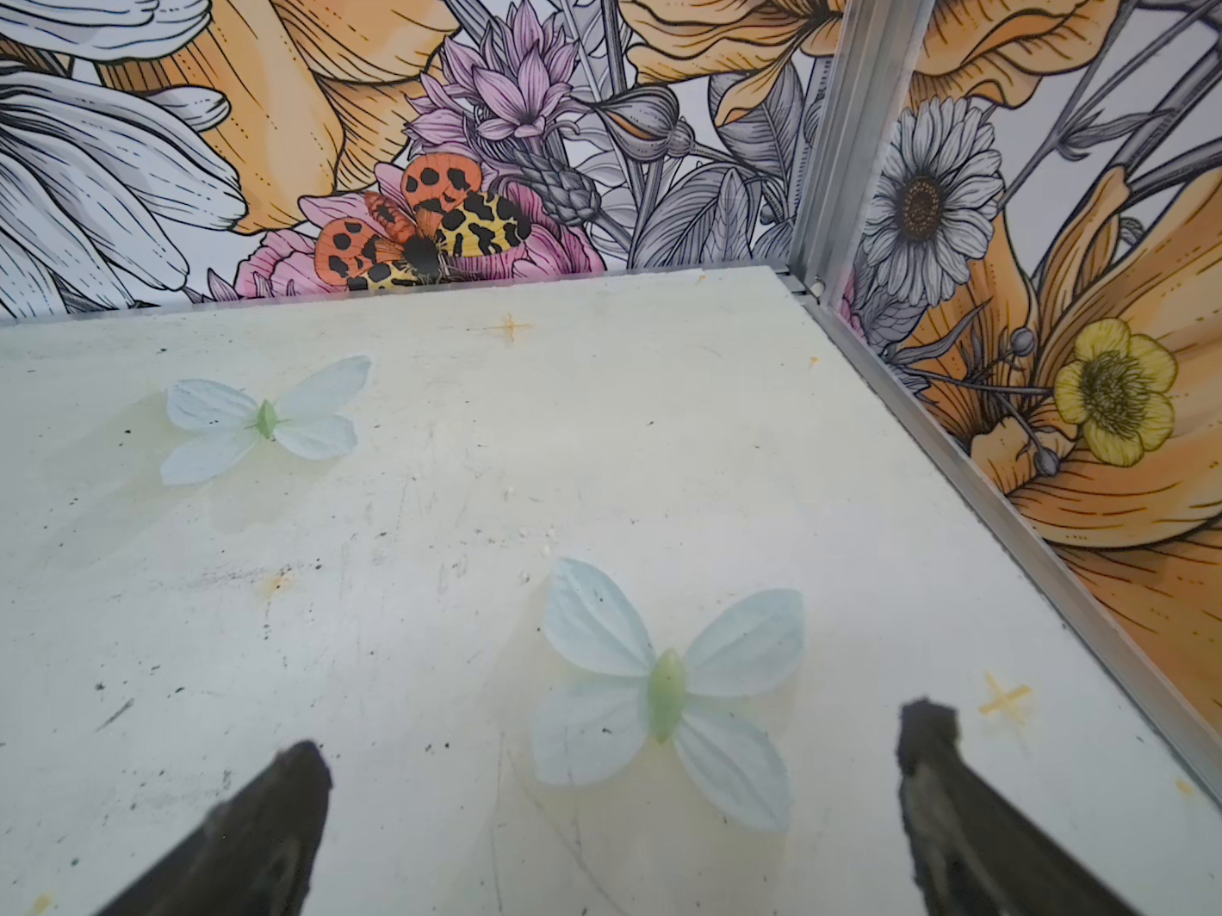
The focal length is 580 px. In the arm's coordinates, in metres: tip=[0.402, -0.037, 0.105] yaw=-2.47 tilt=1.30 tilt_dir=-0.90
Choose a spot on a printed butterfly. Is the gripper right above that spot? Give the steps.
Printed butterfly: pixel (397, 245)
Where the gripper would land: (600, 913)
Gap right in the picture: about -0.151 m
Gap up in the picture: about 0.361 m
Picture right, in the arm's axes = (cos(yaw), sin(yaw)) = (cos(-2.47), sin(-2.47)) = (-0.783, -0.622)
Picture up, in the arm's axes = (-sin(yaw), cos(yaw)) = (0.622, -0.783)
Move = gap right * picture right + gap up * picture up = -0.151 * (-0.783, -0.622) + 0.361 * (0.622, -0.783) = (0.343, -0.189) m
Target = tip + move = (0.402, -0.037) + (0.343, -0.189) = (0.745, -0.226) m
Distance to move = sqrt(0.343^2 + (-0.189)^2) = 0.392 m
Lined up (within 0.02 m)? 0.392 >= 0.02, so no
